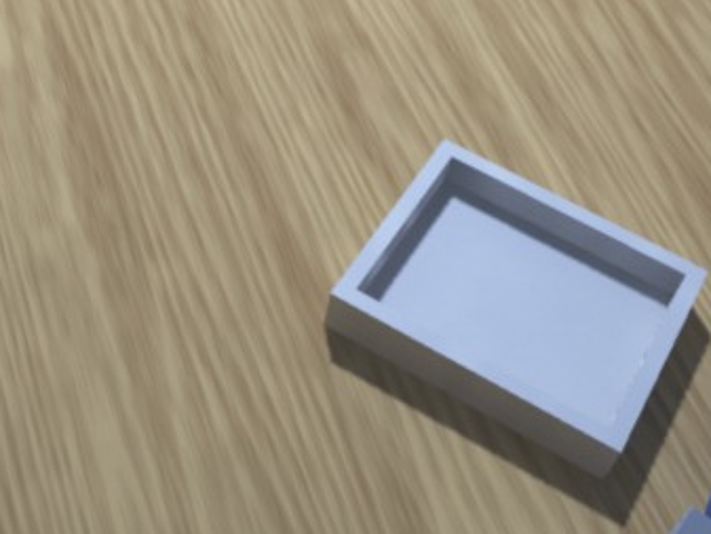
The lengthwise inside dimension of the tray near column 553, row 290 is 8 cm.
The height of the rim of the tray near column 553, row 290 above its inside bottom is 1 cm.
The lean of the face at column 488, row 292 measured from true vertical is 90 degrees.
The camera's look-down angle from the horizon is 53 degrees.
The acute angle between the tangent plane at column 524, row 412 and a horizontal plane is 89 degrees.
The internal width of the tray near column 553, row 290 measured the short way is 6 cm.
